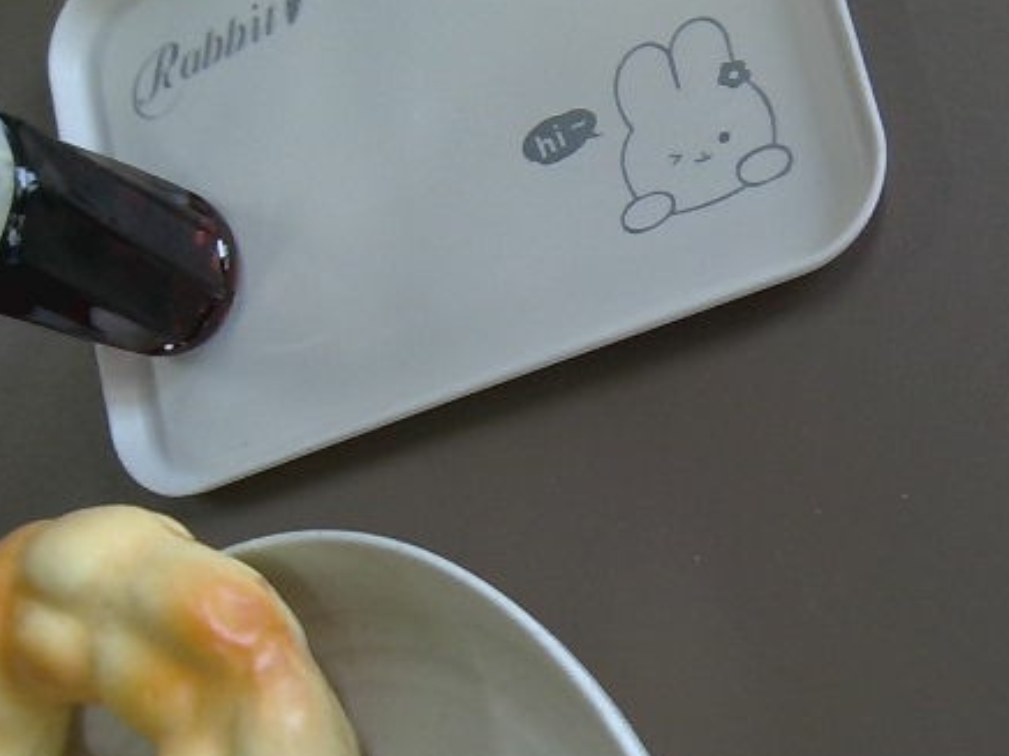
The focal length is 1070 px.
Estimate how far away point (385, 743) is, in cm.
20.4
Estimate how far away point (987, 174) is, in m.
0.296
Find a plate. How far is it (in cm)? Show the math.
Location: (477, 183)
Edge pixels: (229, 220), (875, 111)
Size in the image = √((875 − 229)² + (220 − 111)²) = 655 px
Actual size ≈ 21.6 cm
Depth = focal length × actual size ÷ size in the image = 1070 × 21.6 ÷ 655 = 35.3 cm
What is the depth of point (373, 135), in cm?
35.0
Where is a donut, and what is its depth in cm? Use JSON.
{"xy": [96, 606], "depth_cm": 20.1}
